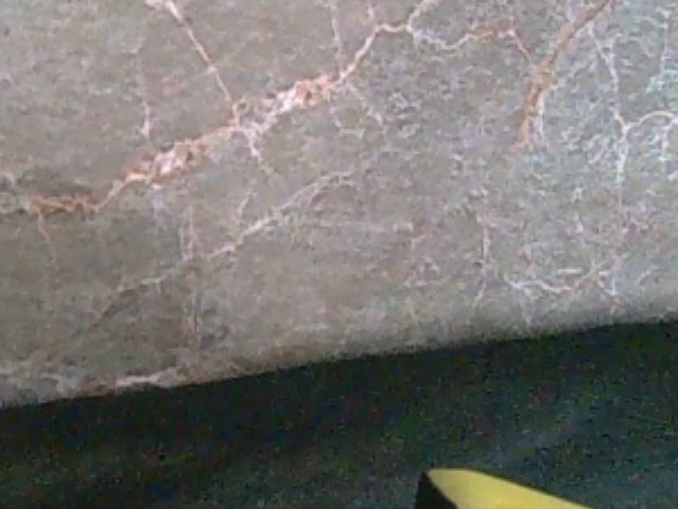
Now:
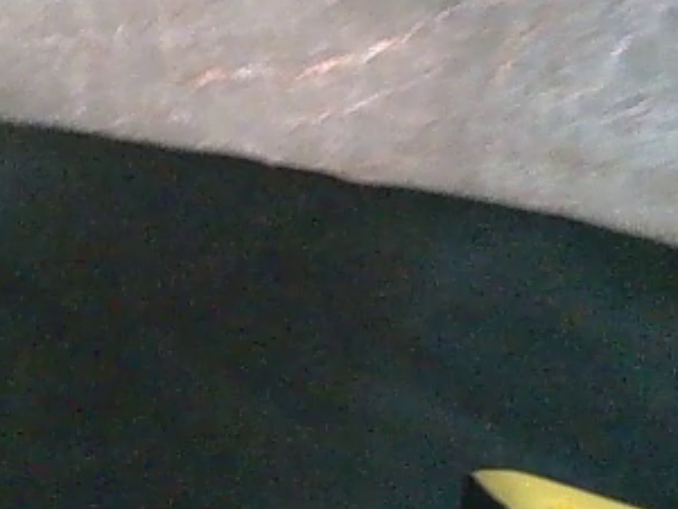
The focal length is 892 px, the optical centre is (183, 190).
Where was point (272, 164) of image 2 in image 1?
[63, 398]
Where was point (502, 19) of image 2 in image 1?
[543, 0]
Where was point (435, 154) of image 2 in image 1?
[419, 292]
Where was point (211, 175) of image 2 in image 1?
out of view
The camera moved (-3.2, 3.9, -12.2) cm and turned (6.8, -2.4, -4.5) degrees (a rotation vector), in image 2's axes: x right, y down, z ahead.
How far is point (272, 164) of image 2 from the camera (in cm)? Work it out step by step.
Match in image 1: (63, 398)
Lens distortion: small
With the camera's turn undone = (63, 398) rotated by (-6.8, 2.4, 4.5) degrees = (77, 503)
Parallax in y = 503 - 164 = 339 px
Pixels from centre = 503 - 190 = 313 px
Depth = (focal length * move down - pixels from centre * move ahead) / parallax = (892 * 3.9 - 313 * (-12.2)) / 339 = (3478.8 - (-3818.6)) / 339 = 7297.4 / 339 = 21.5 cm
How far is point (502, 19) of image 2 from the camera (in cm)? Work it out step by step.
Match in image 1: (543, 0)
Lens distortion: small
With the camera's turn undone = (543, 0) rotated by (-6.8, 2.4, 4.5) degrees = (591, 136)
Parallax in y = 136 - 19 = 117 px
Pixels from centre = 136 - 190 = -54 px
Depth = (focal length * move down - pixels from centre * move ahead) / parallax = (892 * 3.9 - (-54) * (-12.2)) / 117 = (3478.8 - 658.8) / 117 = 2820 / 117 = 24.1 cm
